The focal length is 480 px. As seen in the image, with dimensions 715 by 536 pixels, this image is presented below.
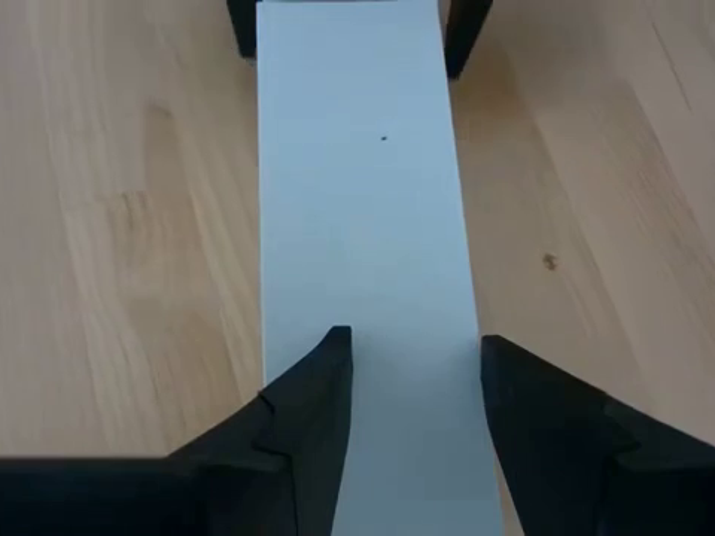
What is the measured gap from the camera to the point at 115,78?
161 millimetres

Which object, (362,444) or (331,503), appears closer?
(331,503)

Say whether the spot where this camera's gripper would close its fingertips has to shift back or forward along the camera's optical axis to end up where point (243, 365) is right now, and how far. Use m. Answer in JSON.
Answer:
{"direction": "forward", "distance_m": 0.033}

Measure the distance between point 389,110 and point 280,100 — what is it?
2.9 cm

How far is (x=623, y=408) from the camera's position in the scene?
69 millimetres

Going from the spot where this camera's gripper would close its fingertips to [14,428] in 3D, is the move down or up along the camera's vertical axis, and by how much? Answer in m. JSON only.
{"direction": "down", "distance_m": 0.025}

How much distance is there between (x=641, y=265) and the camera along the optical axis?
0.150 m

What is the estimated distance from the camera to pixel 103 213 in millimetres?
151

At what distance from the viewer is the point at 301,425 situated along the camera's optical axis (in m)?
0.066

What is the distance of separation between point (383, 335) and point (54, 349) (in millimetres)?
99

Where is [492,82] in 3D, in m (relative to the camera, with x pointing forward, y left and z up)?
(0.163, -0.046, 0.063)

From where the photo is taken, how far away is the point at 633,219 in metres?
0.154

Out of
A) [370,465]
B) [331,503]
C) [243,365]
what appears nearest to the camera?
[331,503]

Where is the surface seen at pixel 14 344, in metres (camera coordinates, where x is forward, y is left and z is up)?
(0.142, 0.099, -0.022)

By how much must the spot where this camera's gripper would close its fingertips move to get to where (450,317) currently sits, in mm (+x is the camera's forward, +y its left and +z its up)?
(6, -8, 8)

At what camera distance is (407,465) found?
4.22 inches

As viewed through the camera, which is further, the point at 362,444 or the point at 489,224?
the point at 489,224

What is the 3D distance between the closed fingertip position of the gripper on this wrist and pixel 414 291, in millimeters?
16

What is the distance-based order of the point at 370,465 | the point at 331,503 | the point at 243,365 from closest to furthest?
the point at 331,503 → the point at 370,465 → the point at 243,365

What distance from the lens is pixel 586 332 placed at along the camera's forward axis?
0.146 metres

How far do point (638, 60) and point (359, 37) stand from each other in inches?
4.16

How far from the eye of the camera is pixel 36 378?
141mm

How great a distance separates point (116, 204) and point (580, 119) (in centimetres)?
15.4

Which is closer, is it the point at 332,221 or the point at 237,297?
the point at 332,221

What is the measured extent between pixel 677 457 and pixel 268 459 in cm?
4.8

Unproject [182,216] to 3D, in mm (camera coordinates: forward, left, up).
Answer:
(152, 54, 16)

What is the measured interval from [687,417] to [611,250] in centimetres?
5.5
